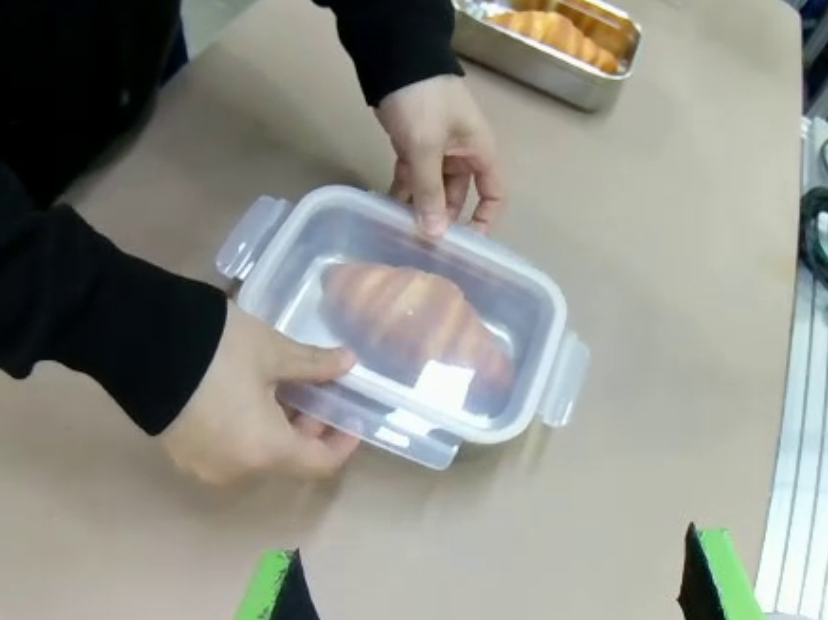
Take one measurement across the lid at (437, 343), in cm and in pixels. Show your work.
True size ~ 25.2 cm
Endpoints: (221, 255), (575, 400)
Apparent size = sqrt((575 - 221)**2 + (400 - 255)**2) = 383 px
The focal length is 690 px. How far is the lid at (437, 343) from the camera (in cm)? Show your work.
Distance from the camera = focal length * true size / apparent size = 690 * 25.2 / 383 = 45.4 cm
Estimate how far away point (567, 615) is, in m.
0.41
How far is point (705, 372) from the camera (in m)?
0.54
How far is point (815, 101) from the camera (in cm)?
198.5
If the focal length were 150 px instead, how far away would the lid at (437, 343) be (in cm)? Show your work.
Distance from the camera = focal length * true size / apparent size = 150 * 25.2 / 383 = 9.9 cm
